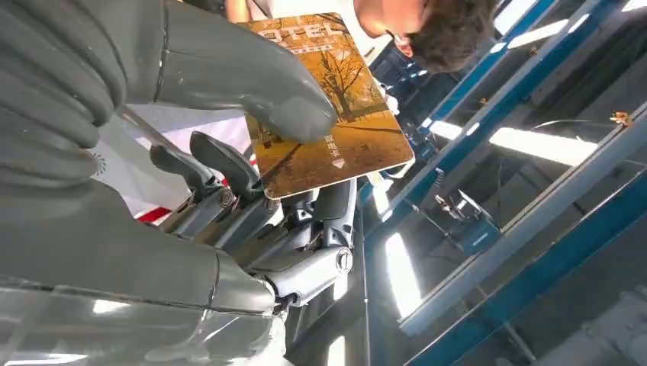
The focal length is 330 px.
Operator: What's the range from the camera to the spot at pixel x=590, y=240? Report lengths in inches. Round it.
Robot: I'd estimate 72 in.
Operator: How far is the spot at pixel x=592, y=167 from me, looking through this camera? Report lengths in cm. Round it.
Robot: Estimated at 209 cm.
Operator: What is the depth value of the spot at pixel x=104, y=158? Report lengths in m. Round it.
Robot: It's 1.28 m away.
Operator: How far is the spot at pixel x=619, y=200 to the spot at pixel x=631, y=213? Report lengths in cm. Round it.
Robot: Straight line: 10 cm.
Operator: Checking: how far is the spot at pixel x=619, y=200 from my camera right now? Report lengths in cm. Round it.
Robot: I'd estimate 175 cm.
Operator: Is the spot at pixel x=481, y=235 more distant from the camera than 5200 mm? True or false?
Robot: False
